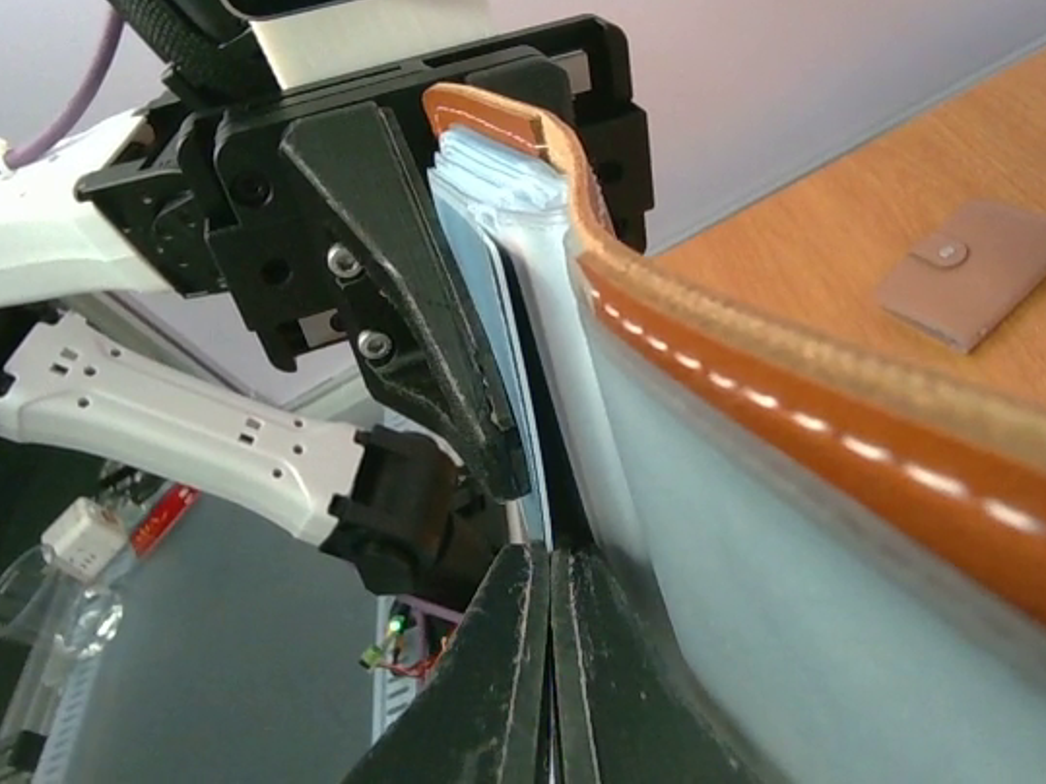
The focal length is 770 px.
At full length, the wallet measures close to 11cm.
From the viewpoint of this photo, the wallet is 49cm away.
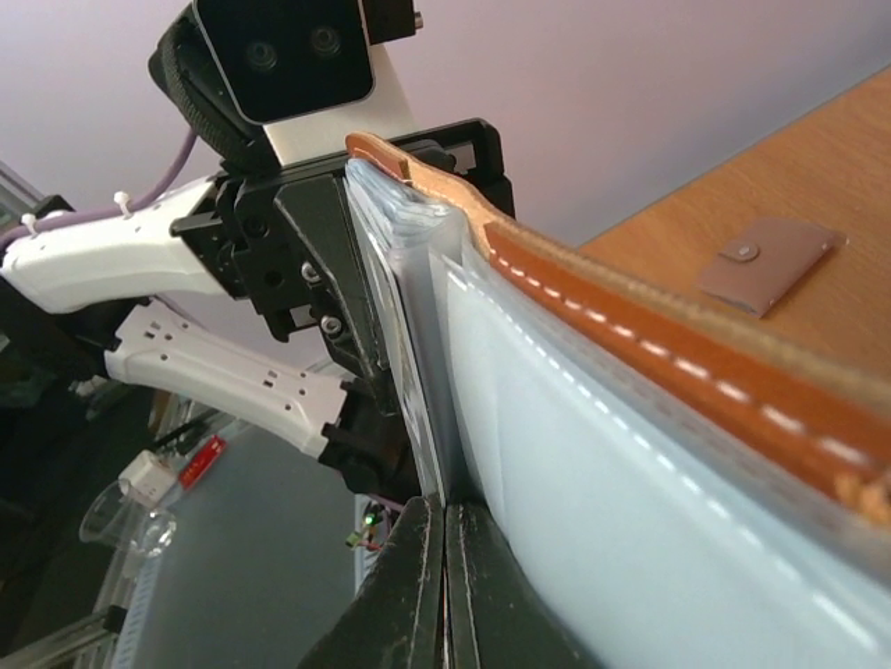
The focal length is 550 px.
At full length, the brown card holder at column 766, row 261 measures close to 11cm.
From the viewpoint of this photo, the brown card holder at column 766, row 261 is 51cm away.
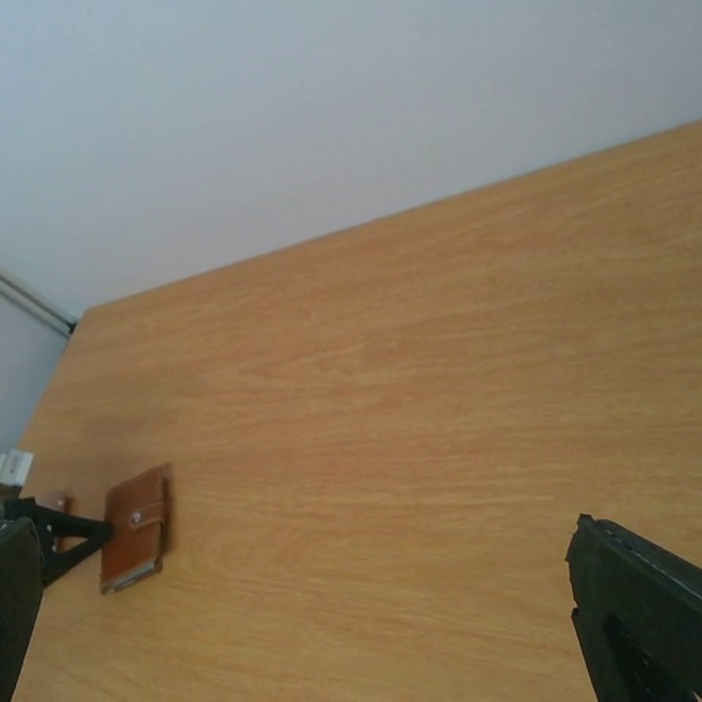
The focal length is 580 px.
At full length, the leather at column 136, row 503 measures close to 11cm.
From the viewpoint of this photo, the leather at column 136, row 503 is 57cm away.
